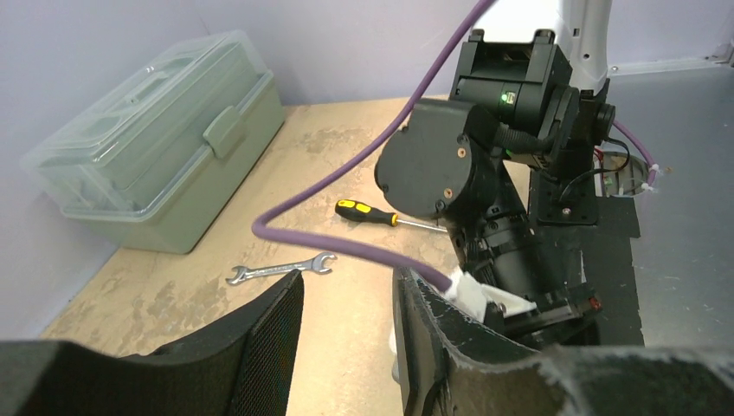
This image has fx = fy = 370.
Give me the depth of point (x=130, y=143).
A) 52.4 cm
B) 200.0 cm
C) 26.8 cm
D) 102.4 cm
A
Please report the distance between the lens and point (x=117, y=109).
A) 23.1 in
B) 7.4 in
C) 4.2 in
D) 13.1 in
A
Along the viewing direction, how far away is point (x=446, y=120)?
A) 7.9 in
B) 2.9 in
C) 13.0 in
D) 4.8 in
A
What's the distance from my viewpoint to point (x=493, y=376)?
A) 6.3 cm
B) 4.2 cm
B
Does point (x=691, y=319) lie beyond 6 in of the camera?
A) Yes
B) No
A
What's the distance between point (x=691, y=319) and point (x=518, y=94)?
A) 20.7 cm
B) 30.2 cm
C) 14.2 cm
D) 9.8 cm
B
